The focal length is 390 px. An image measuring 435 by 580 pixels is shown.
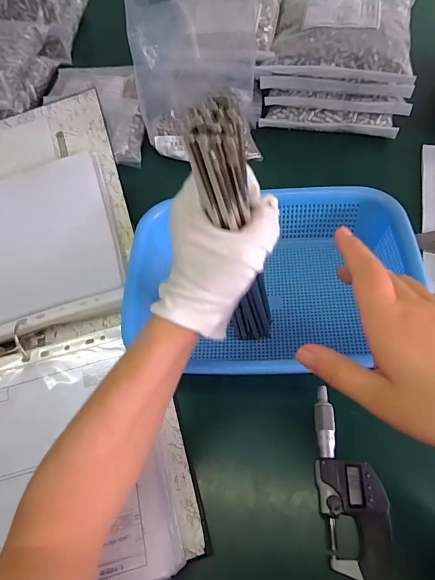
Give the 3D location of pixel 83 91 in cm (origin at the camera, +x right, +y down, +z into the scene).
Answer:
(-19.4, -28.7, 58.7)

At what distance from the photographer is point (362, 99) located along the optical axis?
0.523 metres

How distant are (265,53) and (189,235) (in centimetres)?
38.4

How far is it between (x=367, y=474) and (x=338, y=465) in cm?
2.5

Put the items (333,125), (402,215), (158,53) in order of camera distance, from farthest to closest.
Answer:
(333,125) > (158,53) > (402,215)

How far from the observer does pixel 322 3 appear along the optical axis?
1.751ft

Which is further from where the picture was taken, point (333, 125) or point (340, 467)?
point (333, 125)

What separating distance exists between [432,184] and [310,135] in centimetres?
18.6

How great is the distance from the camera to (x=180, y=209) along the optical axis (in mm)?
255

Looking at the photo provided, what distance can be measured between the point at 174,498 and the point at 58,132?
500 millimetres

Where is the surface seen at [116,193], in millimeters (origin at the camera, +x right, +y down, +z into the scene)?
(-133, -127, 527)

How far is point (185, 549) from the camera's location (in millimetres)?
321

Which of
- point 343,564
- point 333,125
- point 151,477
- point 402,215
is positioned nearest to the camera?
point 343,564

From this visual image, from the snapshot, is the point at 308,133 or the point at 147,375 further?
the point at 308,133

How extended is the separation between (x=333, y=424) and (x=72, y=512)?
22.9 cm

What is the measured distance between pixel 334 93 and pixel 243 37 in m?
0.138

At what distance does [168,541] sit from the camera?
31.0cm

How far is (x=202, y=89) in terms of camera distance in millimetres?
542

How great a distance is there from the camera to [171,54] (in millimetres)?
499

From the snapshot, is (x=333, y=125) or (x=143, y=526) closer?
(x=143, y=526)

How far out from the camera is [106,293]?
442 millimetres

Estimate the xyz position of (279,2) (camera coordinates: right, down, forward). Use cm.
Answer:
(9.0, -41.3, 57.5)

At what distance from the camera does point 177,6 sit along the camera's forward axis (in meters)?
0.460
